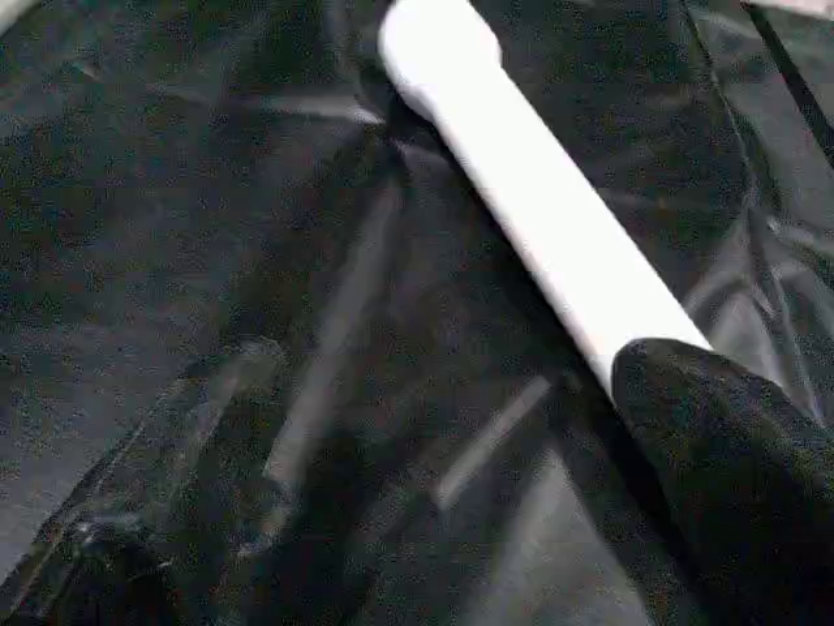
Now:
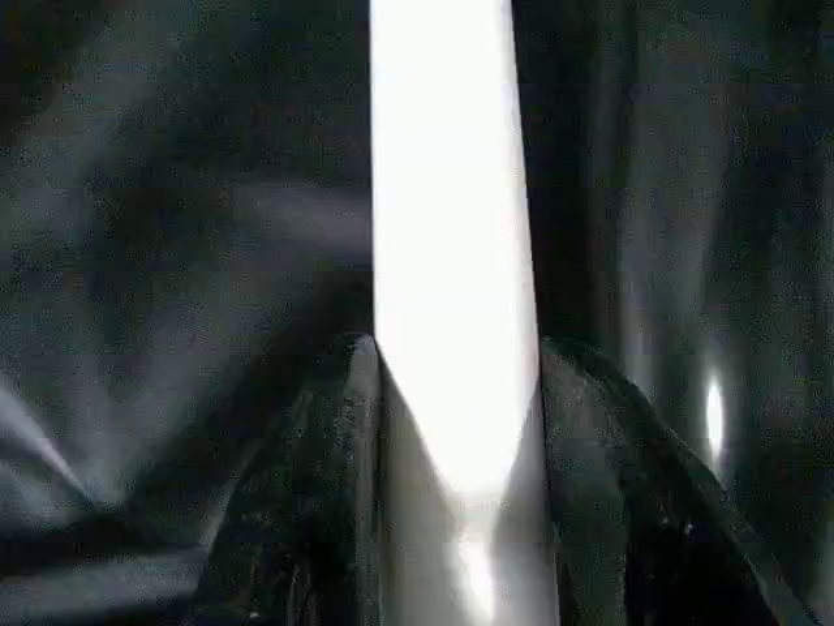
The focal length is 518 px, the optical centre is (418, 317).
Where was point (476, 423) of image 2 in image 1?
out of view
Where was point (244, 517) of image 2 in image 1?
on the gripper
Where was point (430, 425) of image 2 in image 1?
out of view
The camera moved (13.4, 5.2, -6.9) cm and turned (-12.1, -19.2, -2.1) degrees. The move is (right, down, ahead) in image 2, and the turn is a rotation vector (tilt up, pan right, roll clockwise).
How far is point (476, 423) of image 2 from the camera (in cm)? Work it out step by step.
In image 1: out of view, so can't triangulate
Depth ≈ 9.3 cm
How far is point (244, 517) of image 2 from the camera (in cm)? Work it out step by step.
In image 1: it moves with the camera, so can't triangulate
Depth ≈ 6.2 cm
